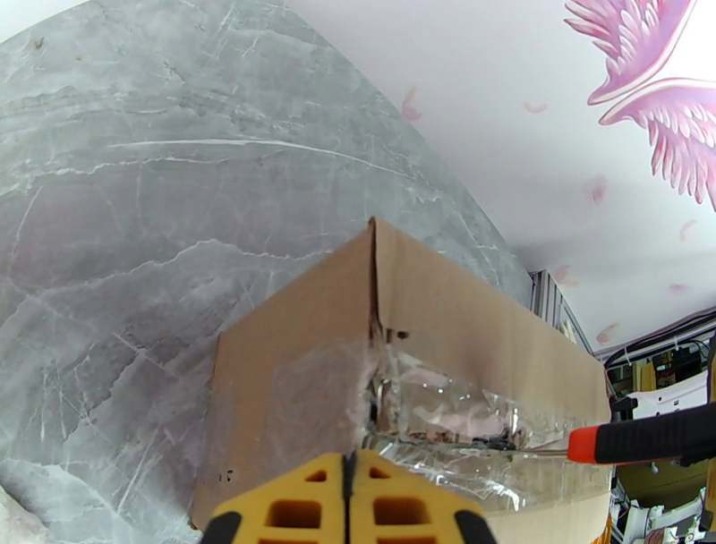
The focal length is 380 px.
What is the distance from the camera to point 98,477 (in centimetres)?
15.6

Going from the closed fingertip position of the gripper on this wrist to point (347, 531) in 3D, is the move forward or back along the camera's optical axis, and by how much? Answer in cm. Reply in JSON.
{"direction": "back", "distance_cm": 3.1}

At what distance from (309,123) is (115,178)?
0.208 m

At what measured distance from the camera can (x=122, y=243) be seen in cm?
21.4

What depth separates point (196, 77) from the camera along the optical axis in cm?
29.0

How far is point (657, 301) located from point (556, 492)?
683 mm

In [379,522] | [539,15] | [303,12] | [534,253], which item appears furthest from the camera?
[534,253]

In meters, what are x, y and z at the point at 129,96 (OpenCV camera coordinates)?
(-0.183, -0.153, 0.241)

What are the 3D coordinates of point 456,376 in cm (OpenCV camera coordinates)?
(3.6, 3.2, 12.0)

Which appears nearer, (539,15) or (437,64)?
(539,15)

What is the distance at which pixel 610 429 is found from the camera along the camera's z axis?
0.086m

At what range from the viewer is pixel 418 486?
0.230 ft

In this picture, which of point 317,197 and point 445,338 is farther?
point 317,197

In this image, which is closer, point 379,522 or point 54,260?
point 379,522

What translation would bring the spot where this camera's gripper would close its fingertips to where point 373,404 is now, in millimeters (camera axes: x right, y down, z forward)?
(4, -14, 9)

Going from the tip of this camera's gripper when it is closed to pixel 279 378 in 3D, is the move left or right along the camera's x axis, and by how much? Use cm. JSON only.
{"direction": "left", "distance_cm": 2.9}

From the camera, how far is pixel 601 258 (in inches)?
22.44

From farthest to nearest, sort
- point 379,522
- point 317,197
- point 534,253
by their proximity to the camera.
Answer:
point 534,253 → point 317,197 → point 379,522

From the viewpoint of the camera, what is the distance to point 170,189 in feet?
0.811

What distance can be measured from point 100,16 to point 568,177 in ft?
2.211

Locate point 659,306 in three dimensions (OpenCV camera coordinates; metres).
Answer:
(0.636, 0.054, 0.561)

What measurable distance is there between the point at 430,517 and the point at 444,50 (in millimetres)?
568

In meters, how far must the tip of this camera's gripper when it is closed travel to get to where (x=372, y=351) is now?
0.032

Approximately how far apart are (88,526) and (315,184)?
13.01 inches

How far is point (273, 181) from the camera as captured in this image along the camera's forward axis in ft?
1.011

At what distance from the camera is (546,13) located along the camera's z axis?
355 millimetres

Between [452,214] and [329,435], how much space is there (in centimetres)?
41.6
